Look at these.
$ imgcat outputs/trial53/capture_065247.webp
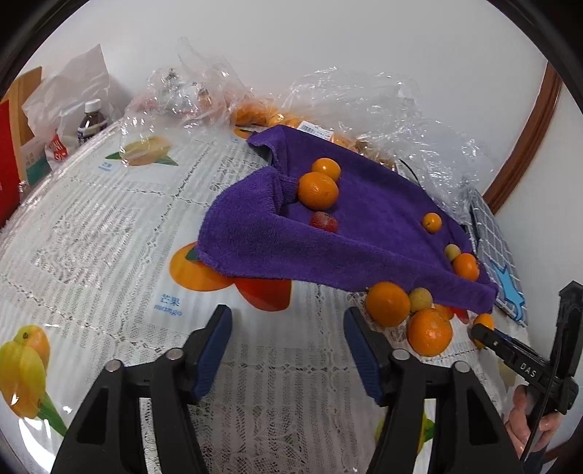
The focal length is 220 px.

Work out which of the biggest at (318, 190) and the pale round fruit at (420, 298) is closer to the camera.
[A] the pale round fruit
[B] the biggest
A

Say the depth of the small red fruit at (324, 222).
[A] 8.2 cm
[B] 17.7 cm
B

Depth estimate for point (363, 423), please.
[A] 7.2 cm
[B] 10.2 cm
B

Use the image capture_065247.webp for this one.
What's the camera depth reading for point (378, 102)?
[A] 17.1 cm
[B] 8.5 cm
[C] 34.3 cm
C

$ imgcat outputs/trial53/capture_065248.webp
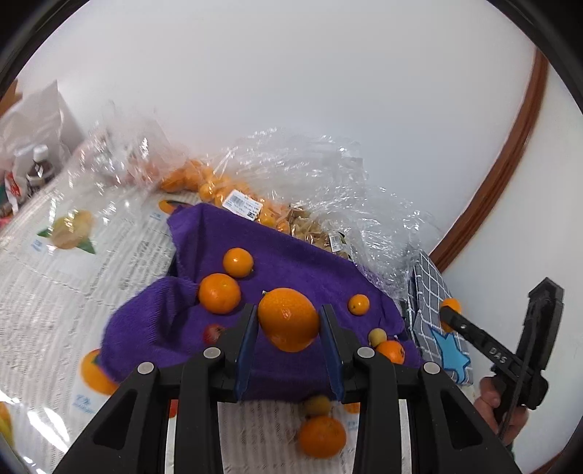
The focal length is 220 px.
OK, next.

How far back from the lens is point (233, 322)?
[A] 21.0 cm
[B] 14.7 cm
A

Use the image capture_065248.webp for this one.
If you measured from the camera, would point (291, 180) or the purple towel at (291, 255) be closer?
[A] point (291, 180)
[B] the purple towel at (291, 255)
B

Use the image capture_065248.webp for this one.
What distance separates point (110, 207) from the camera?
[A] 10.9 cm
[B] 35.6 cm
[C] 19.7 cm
C

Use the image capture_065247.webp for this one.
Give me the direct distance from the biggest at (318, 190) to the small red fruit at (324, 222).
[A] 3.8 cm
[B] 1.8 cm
A

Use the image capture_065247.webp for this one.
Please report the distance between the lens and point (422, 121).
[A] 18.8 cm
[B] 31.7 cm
B

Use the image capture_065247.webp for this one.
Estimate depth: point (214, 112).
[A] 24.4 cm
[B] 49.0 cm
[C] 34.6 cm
A

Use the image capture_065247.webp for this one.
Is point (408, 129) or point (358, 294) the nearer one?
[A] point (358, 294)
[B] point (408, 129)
A

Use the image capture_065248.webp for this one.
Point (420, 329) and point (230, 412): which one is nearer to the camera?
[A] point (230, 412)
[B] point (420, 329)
A

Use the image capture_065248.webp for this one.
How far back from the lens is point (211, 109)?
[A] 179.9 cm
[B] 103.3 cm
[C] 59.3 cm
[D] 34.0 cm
D

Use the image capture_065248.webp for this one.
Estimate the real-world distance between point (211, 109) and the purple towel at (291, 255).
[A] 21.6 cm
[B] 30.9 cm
B

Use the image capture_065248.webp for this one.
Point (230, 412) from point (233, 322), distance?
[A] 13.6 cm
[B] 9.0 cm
B

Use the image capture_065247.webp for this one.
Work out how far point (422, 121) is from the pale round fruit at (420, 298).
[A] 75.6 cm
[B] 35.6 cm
B

